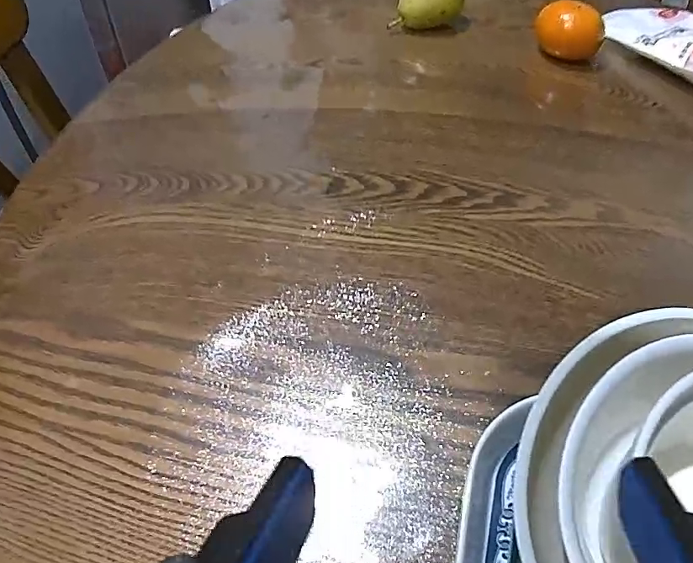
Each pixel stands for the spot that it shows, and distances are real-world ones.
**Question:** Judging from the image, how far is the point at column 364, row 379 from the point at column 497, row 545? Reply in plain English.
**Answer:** The segment joining the point at column 364, row 379 and the point at column 497, row 545 has a length of 0.101 metres.

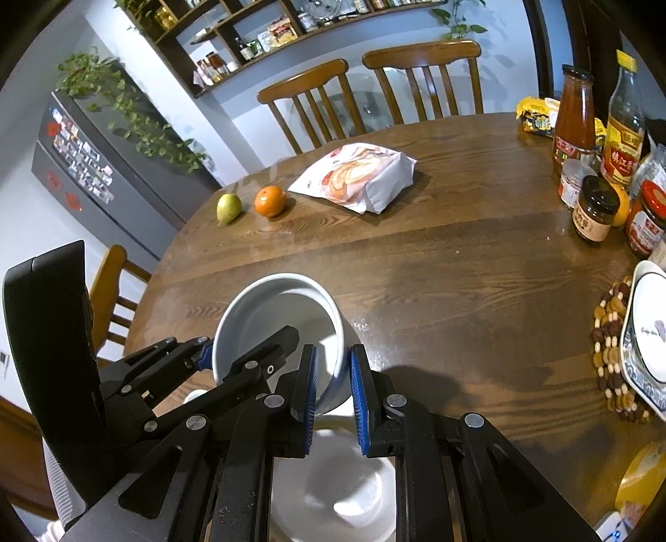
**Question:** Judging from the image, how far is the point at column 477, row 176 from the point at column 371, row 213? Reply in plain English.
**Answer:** The segment joining the point at column 477, row 176 and the point at column 371, row 213 has a length of 0.183 metres.

